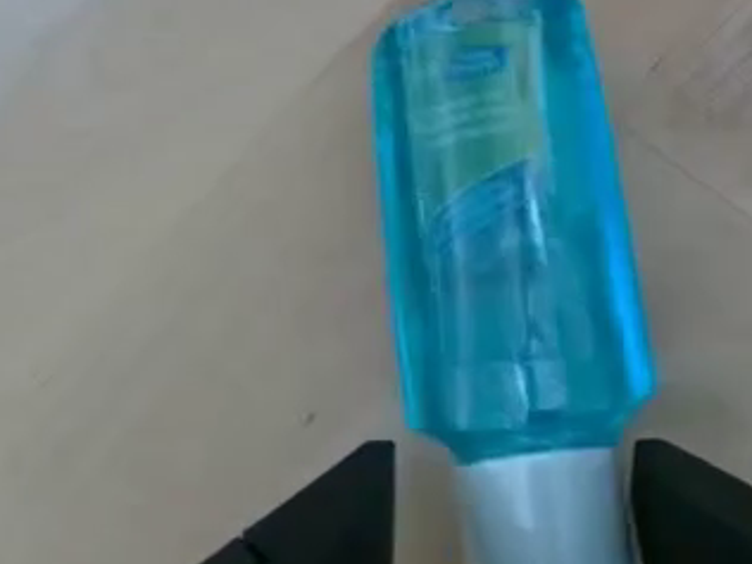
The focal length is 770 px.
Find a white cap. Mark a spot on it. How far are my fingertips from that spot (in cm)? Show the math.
Where the fingertips would meet: at (510, 466), depth ≈ 11.0 cm
White cap: at (534, 524), depth ≈ 9.4 cm
Ahead = object depth - fingertip depth = 9.4 - 11.0 = -1.6 cm
Right of the fingertips ≈ 0.1 cm
Down from the fingertips ≈ 0.4 cm
Distance = √(ahead² + right² + down²) = √((-1.6)² + 0.1² + 0.4²) = 1.7 cm
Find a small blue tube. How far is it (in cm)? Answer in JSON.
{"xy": [505, 208], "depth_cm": 9.6}
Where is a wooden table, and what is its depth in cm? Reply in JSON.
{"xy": [8, 253], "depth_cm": 13.4}
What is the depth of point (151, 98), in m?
0.14
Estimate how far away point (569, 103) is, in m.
0.10
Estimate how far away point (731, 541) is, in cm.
7.6
